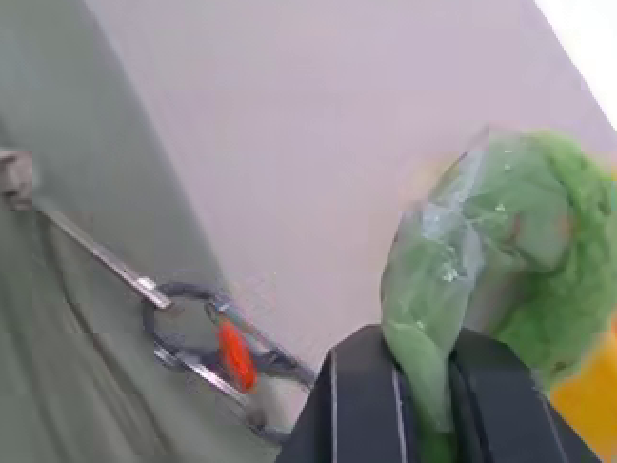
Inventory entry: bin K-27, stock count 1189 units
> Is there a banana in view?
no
> whether the point at x=419, y=383 is farther from the viewer than the point at x=511, y=334
True or false?
false
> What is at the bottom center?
dark gripper fingers
> Relative to the camera, is the point at pixel x=537, y=256 nearer than the point at x=499, y=404? True or false?
false
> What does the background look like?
It is a plain, pale surface beside a gray-green area.
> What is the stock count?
1189 units
